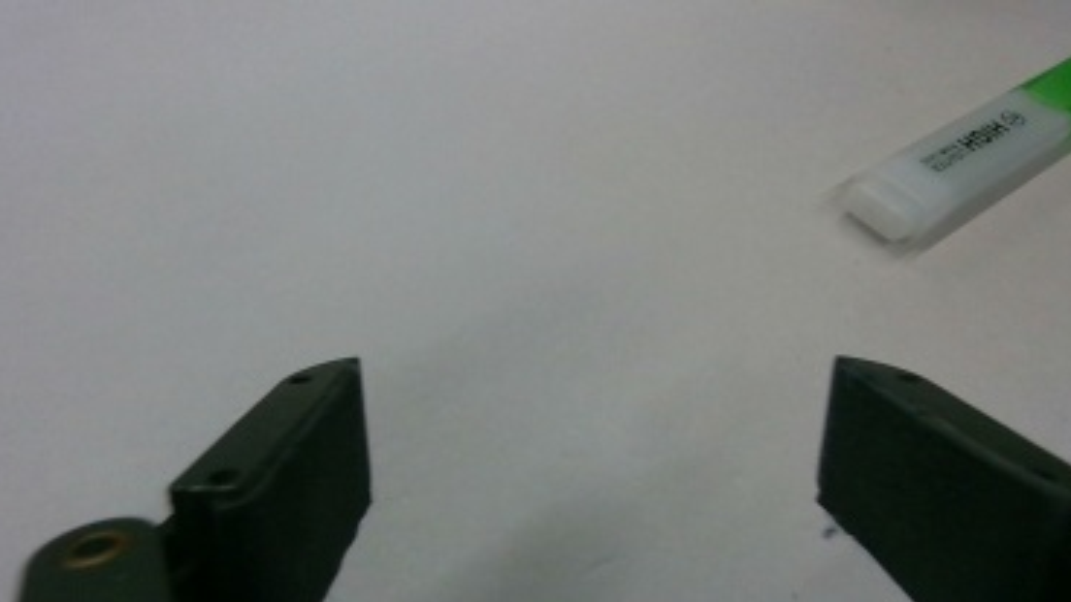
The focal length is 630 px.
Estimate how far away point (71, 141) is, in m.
0.215
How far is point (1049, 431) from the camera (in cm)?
15.2
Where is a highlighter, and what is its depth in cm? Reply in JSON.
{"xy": [990, 146], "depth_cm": 19.0}
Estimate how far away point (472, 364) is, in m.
0.164
